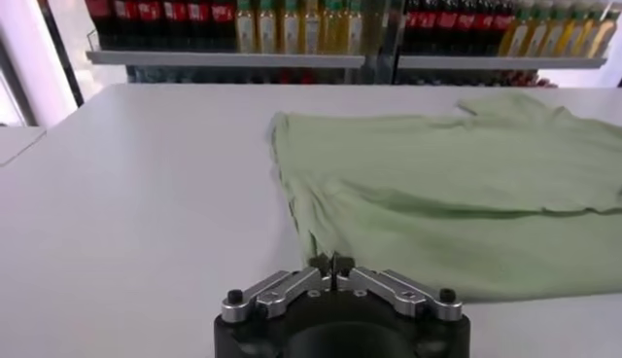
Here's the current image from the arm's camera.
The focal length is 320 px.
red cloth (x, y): no red cloth visible
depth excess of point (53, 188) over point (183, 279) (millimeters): 75
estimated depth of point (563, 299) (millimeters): 250
